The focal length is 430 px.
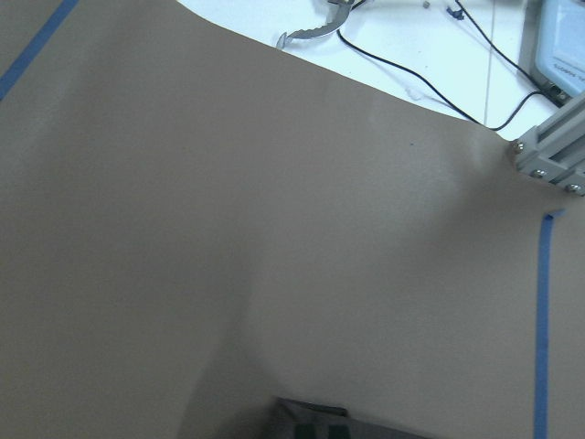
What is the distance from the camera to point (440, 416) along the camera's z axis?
257mm

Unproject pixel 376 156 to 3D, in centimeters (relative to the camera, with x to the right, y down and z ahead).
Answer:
(6.3, -5.0, 32.5)

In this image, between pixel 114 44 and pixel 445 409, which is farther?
pixel 114 44

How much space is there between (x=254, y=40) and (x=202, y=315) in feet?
0.73

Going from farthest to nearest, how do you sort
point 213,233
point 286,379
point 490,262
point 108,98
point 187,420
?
point 490,262, point 108,98, point 213,233, point 286,379, point 187,420

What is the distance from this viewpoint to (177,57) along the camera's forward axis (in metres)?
0.32

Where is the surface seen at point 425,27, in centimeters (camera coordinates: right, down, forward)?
(17.5, -25.7, 56.2)

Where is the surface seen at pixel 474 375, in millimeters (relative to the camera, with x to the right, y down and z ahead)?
(117, 99, 273)

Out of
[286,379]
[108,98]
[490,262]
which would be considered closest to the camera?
[286,379]

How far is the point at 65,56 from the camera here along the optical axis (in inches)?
11.56

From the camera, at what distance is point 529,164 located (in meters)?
0.34

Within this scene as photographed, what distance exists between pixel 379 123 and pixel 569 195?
0.17 metres

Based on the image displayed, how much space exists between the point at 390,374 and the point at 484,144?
21.1 centimetres

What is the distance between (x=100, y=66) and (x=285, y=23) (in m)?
0.27

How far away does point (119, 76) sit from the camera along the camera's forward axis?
11.73 inches

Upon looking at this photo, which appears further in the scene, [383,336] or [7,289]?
[383,336]

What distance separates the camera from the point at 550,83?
552 millimetres

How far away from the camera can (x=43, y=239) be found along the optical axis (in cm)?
24.2

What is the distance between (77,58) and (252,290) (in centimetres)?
20.3

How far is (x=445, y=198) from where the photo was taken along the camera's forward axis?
0.33 m

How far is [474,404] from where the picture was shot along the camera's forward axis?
265 mm

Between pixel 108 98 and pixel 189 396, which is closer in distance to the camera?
pixel 189 396

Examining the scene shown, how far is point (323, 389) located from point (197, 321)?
0.270 feet
